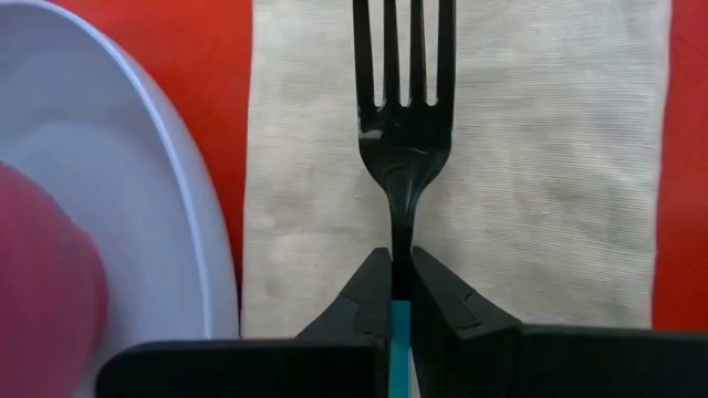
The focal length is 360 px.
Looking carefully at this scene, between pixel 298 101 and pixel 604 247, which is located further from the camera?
pixel 298 101

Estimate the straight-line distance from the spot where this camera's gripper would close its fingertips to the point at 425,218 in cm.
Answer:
2.0

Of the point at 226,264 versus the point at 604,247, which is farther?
the point at 226,264

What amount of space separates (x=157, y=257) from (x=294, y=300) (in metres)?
0.08

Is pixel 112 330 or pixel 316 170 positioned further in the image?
pixel 112 330

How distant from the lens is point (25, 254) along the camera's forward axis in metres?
0.12

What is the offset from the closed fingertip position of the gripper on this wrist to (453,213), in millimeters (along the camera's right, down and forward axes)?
(20, -14, 8)

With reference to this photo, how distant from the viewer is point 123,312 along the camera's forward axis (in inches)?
6.81

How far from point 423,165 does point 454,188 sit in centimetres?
2.4

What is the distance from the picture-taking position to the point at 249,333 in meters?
0.14

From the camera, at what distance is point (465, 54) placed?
0.383ft

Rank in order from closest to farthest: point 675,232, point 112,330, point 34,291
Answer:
point 675,232 < point 34,291 < point 112,330

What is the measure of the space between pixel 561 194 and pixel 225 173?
125 millimetres

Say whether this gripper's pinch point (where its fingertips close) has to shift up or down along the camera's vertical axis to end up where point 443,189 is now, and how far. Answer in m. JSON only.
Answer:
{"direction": "up", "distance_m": 0.022}

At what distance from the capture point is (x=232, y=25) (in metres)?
0.16

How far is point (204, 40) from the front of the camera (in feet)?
0.53

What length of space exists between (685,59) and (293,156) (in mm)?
121

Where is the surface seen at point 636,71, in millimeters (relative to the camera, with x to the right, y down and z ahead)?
(73, -34, 94)

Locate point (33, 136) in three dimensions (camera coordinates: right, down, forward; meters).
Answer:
(-0.189, -0.037, 0.206)

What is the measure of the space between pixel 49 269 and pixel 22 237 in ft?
0.04

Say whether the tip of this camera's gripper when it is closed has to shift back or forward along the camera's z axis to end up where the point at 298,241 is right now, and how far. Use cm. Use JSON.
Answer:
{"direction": "forward", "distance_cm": 2.4}

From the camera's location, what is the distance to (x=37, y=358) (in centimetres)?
11.5

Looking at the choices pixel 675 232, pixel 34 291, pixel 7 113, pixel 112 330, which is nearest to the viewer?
pixel 675 232

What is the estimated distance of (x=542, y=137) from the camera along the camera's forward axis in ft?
0.34

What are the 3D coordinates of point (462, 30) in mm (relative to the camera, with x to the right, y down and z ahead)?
(34, -56, 117)

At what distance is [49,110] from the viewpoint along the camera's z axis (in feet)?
0.63

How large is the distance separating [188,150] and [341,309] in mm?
83
